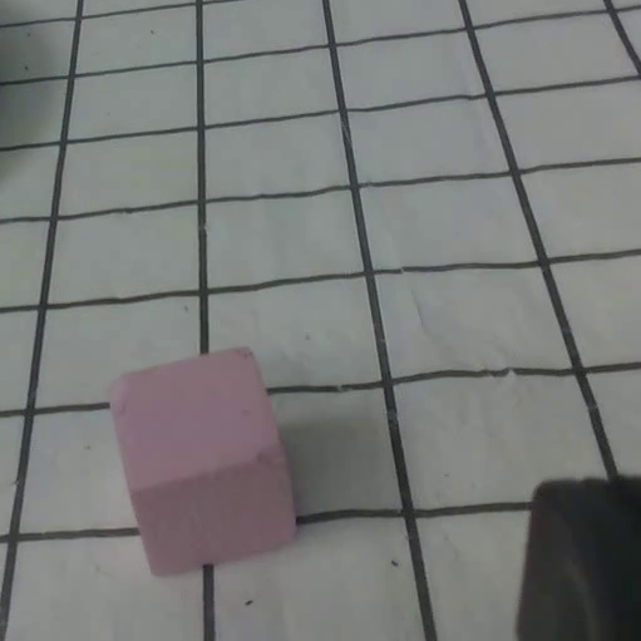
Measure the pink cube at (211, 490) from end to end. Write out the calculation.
True span ~ 4.8 cm
Edge pixels: (179, 361), (229, 561)
Apparent span = sqrt((229 - 179)**2 + (561 - 361)**2) = 206 px
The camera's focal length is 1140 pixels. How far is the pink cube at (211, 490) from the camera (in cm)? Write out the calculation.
Distance from the camera = focal length * true span / apparent span = 1140 * 4.8 / 206 = 26.6 cm
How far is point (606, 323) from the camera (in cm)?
30.0
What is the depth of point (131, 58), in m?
0.425
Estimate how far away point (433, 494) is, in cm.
27.1
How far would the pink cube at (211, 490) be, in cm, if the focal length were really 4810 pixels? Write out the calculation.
Distance from the camera = focal length * true span / apparent span = 4810 * 4.8 / 206 = 112.1 cm
